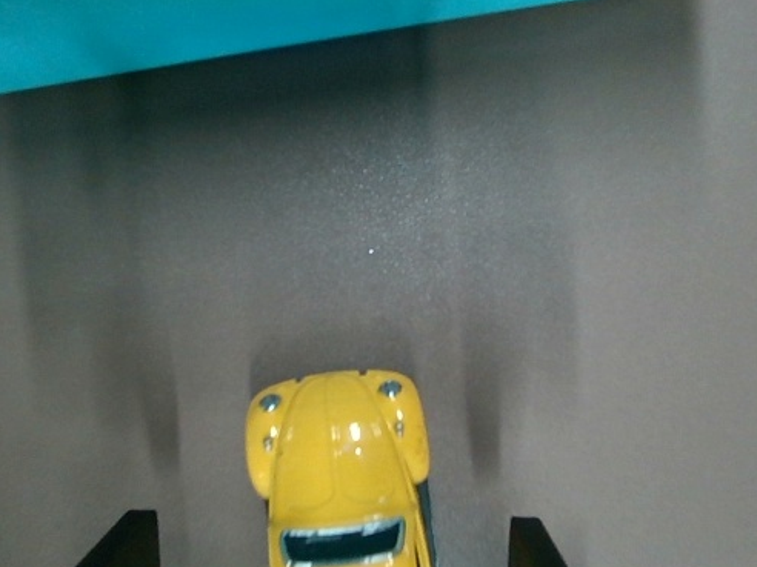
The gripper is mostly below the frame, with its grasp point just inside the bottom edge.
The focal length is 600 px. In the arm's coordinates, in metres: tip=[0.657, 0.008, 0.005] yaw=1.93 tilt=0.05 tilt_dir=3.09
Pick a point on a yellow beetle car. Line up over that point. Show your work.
Yellow beetle car: at (345, 543)
Going straight down, the gripper lands at: (335, 549)
Error right in the picture ≈ 0.004 m
Error up in the picture ≈ 0.013 m
Picture right, in the arm's axes = (cos(yaw), sin(yaw)) = (cos(1.93), sin(1.93)) = (-0.352, 0.936)
Picture up, in the arm's axes = (-sin(yaw), cos(yaw)) = (-0.936, -0.352)
Move = error right × picture right + error up × picture up = 0.004 × (-0.352, 0.936) + 0.013 × (-0.936, -0.352) = (-0.014, -0.001) m
Target = tip + move = (0.657, 0.008) + (-0.014, -0.001) = (0.643, 0.007) m
Length of the move = √((-0.014)² + (-0.001)²) = 0.014 m
Lined up to begin with (within 0.02 m)? 0.014 < 0.02, so yes
